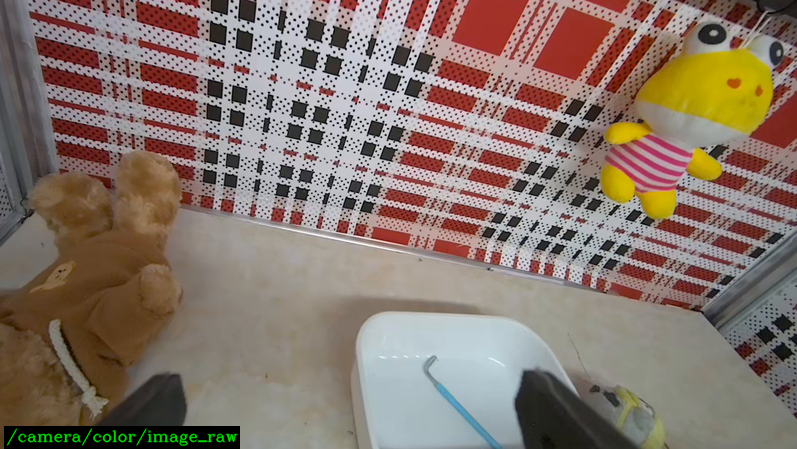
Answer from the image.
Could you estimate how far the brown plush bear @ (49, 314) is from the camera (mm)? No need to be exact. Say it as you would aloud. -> two hundred seventy-nine millimetres
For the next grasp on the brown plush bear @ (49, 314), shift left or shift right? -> left
